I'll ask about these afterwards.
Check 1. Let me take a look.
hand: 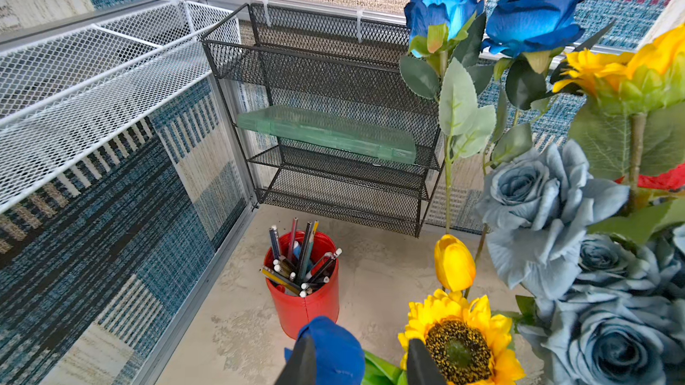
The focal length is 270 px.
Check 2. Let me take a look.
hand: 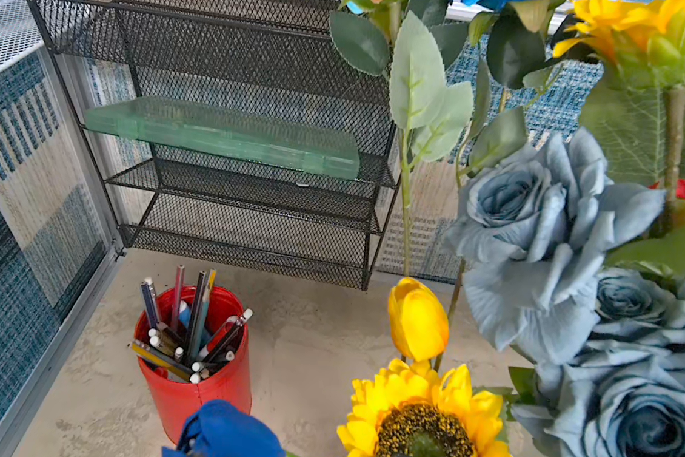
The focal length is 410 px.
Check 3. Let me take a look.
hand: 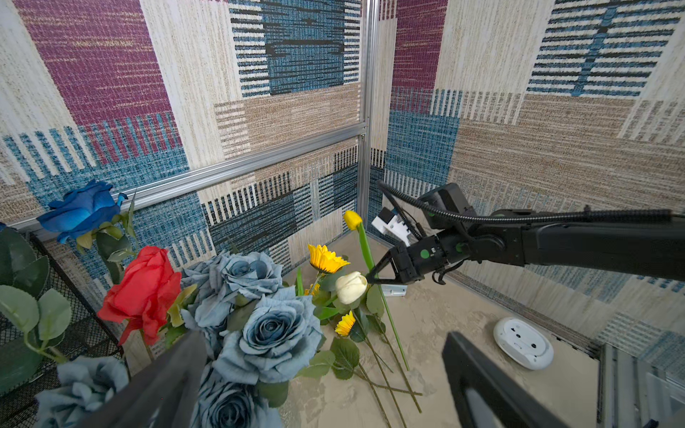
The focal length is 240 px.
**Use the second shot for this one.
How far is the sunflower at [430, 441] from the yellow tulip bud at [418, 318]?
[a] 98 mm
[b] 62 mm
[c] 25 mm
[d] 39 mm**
[b] 62 mm

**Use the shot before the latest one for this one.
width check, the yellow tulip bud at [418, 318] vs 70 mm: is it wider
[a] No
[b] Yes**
[a] No

